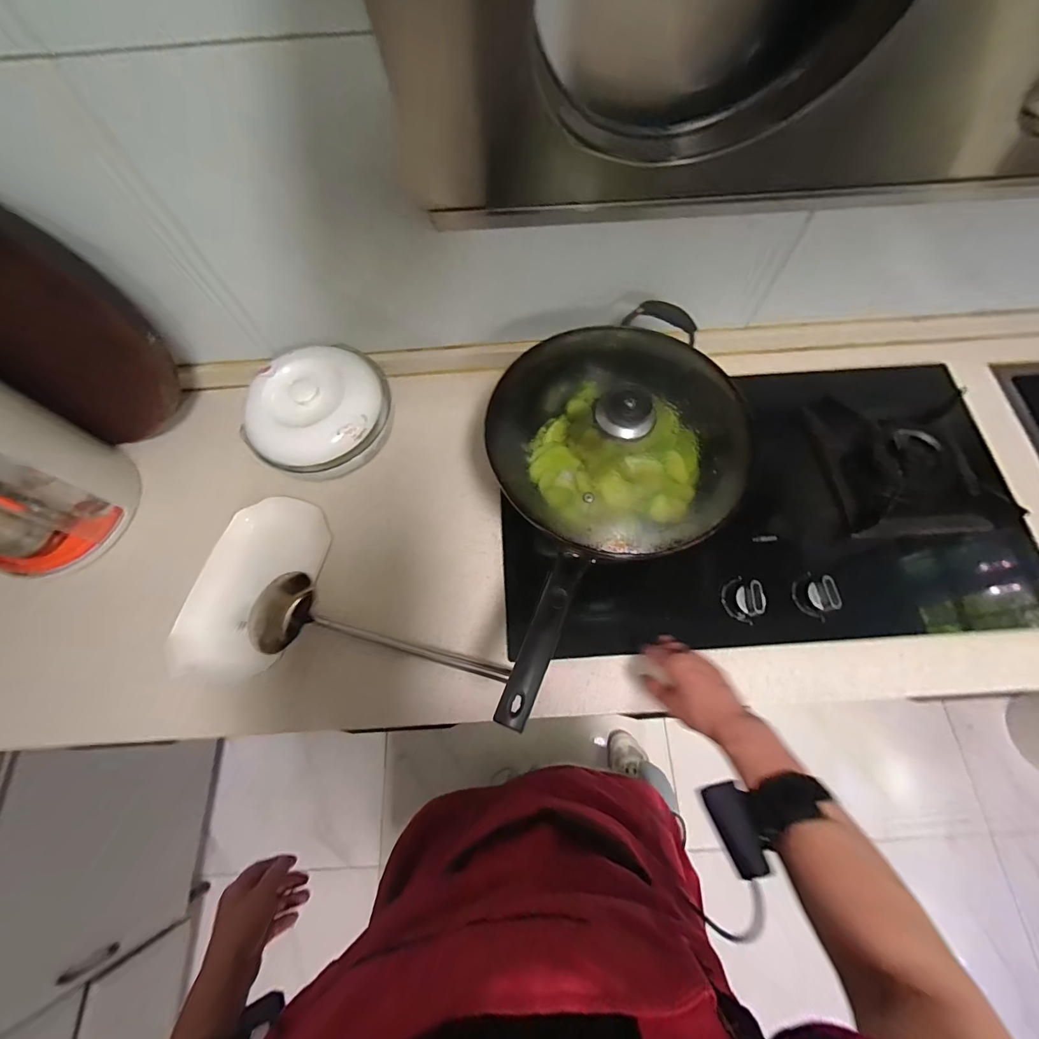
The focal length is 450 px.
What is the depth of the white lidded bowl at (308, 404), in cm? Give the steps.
Endpoints: (244, 411), (391, 411)
True size ≈ 22.3 cm
Size in pixels = 391 − 244 = 147 px
Distance from the camera = focal length × true size ÷ size in pixels = 450 × 22.3 ÷ 147 = 68.3 cm
